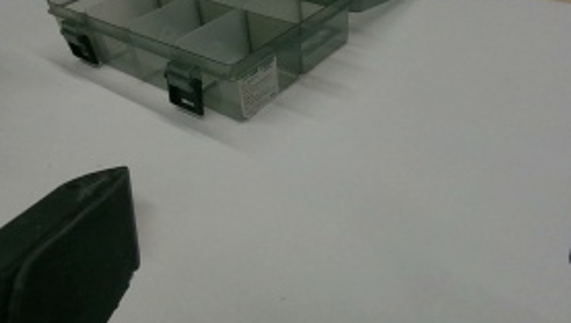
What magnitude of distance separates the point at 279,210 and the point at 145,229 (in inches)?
2.58

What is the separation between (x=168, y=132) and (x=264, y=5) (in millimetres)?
121

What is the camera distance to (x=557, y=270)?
7.32 inches

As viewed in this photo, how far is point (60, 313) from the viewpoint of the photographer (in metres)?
0.065

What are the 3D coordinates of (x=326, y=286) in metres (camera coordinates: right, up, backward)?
(0.018, -0.053, -0.190)

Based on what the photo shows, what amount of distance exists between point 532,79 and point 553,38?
70mm

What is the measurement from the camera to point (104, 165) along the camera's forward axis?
260mm

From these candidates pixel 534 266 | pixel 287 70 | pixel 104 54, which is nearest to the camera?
pixel 534 266

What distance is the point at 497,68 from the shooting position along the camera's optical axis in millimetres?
307

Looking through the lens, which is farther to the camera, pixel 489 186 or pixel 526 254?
pixel 489 186

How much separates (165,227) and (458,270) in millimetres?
137

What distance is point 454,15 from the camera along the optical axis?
37.3cm

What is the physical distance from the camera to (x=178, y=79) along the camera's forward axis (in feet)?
0.902

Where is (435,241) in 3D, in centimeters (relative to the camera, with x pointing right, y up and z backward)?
(6.9, -3.7, -20.2)

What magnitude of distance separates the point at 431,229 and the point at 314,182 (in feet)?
0.212

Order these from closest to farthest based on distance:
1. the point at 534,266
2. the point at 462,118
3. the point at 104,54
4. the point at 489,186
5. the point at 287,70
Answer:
1. the point at 534,266
2. the point at 489,186
3. the point at 462,118
4. the point at 287,70
5. the point at 104,54

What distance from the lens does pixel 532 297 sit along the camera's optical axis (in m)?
0.178

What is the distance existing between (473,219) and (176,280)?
140mm

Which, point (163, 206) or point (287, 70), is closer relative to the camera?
point (163, 206)

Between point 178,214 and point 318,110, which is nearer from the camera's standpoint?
point 178,214

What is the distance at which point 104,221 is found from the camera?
7.5 centimetres

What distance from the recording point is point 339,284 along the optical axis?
0.190m

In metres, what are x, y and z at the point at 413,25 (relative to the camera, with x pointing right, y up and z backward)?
(0.106, 0.113, -0.363)
